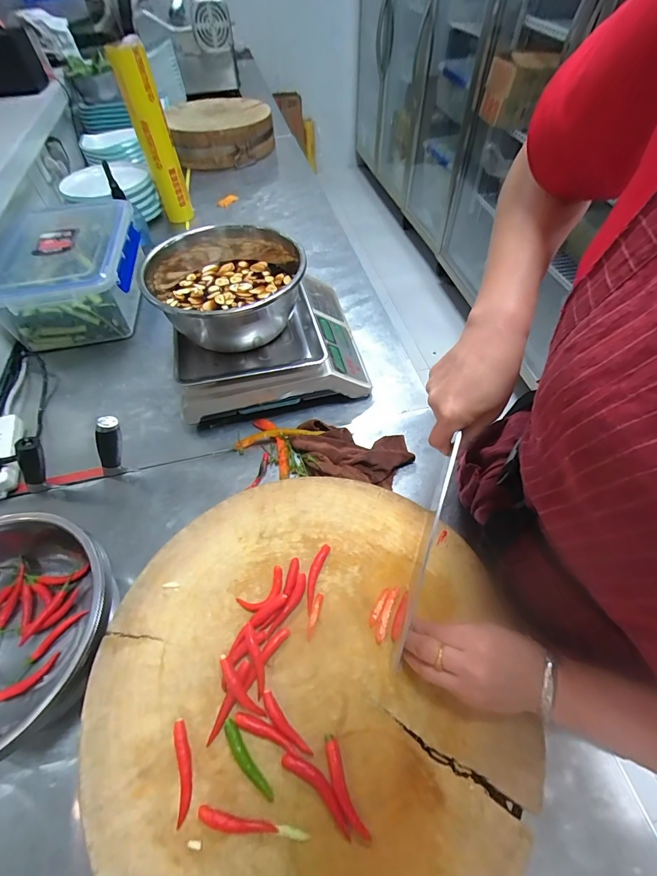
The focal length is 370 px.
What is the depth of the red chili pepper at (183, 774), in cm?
31.3
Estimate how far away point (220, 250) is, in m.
0.57
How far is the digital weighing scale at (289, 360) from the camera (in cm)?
70.4
